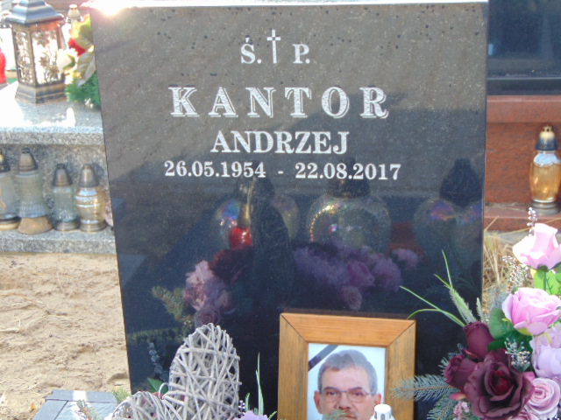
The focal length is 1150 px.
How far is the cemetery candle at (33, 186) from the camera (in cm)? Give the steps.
Opposite edges: (27, 148), (30, 234)
Physical size ≈ 28.8 cm
Size in the image = √((30 - 27)² + (234 - 148)²) = 86 px
Depth = focal length × physical size / size in the image = 1150 × 28.8 / 86 = 385.1 cm
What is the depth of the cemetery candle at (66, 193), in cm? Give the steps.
Opposite edges: (57, 164), (67, 231)
Physical size ≈ 22.8 cm
Size in the image = √((67 - 57)² + (231 - 164)²) = 68 px
Depth = focal length × physical size / size in the image = 1150 × 22.8 / 68 = 385.6 cm
